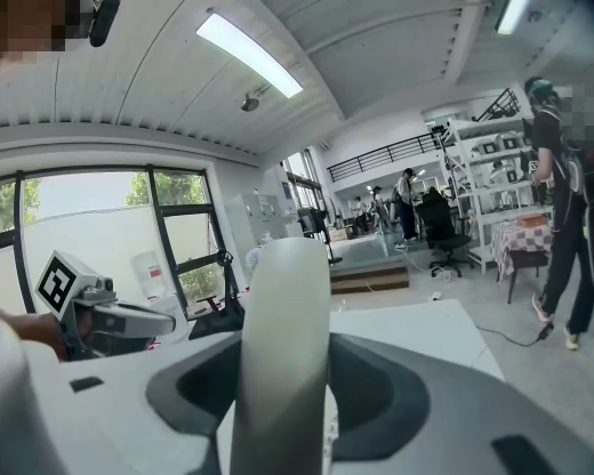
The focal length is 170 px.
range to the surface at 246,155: 3.19 m.
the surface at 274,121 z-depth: 2.52 m.
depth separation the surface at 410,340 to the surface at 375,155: 5.17 m.
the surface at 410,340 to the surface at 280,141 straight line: 3.60 m.
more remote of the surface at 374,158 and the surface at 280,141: The surface at 374,158.
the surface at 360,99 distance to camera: 2.32 m.
